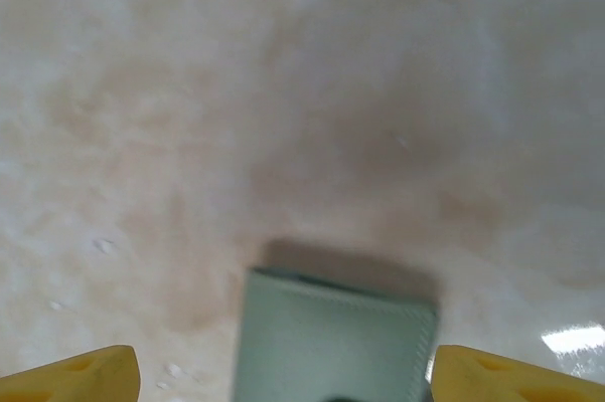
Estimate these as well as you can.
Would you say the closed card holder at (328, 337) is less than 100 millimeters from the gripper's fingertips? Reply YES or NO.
YES.
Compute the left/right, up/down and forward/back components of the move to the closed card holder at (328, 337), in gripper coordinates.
Right 17 millimeters, down 37 millimeters and forward 49 millimeters.
